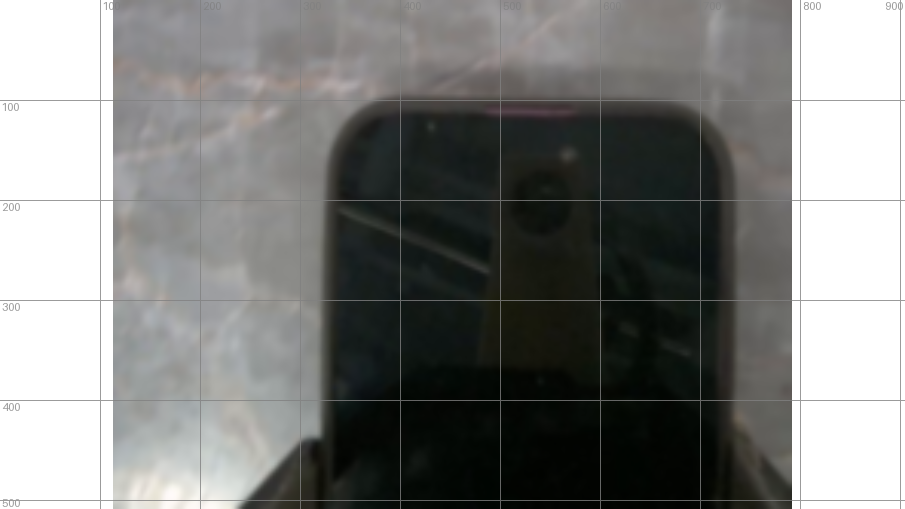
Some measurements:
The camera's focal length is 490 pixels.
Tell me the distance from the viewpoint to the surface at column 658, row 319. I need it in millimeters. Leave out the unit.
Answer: 86
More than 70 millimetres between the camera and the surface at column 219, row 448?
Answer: yes
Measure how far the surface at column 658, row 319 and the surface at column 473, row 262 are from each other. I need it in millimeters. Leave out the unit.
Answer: 35
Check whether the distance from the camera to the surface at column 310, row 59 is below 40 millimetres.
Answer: no
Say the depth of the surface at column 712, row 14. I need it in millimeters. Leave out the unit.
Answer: 90
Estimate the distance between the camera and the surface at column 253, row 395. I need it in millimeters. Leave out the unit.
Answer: 110
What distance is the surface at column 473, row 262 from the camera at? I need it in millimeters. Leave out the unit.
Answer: 91
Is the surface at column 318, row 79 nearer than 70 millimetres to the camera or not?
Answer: no
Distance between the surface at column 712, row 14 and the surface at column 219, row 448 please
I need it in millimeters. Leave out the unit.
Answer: 129
